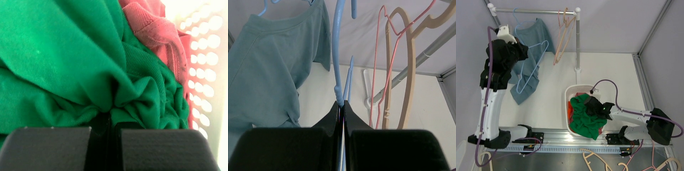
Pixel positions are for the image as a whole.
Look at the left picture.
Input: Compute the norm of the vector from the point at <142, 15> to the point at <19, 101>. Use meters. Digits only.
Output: 0.101
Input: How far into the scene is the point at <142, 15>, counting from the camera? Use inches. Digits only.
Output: 4.0
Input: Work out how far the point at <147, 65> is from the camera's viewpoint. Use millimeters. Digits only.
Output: 101
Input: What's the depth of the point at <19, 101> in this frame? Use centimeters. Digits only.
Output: 8.5
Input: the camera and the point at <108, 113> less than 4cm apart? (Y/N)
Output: N
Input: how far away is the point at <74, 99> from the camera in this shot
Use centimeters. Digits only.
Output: 9.4
